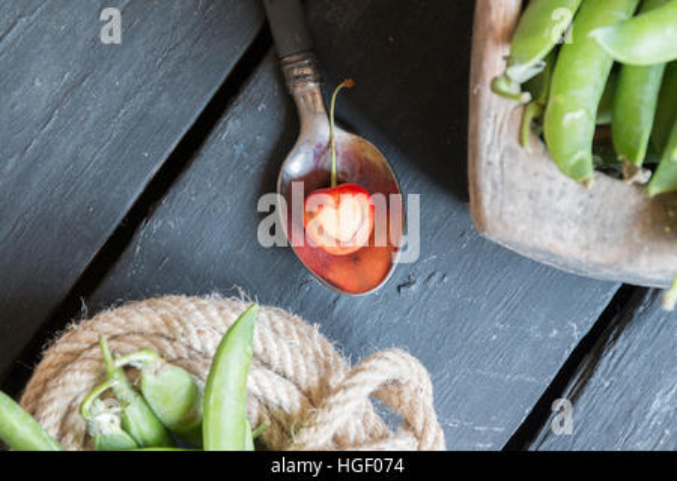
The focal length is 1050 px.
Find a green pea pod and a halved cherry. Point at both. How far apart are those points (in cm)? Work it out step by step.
Green pea pod: pixel (229, 388), depth ≈ 29.6 cm
Halved cherry: pixel (339, 218), depth ≈ 35.2 cm
Offset in the image plane ≈ 5.8 cm
Depth offset = 35.2 - 29.6 = 5.6 cm
Distance = sqrt(offset in the image plane^2 + depth offset^2) = sqrt(5.8^2 + 5.6^2) = 8.1 cm
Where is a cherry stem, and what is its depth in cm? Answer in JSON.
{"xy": [331, 125], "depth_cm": 36.1}
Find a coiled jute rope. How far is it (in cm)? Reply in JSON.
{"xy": [274, 375], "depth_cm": 32.3}
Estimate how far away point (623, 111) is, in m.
0.32
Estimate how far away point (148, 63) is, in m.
0.37
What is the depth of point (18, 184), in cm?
37.2
